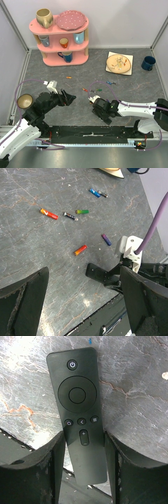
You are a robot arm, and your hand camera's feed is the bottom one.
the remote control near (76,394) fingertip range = 0.048 m
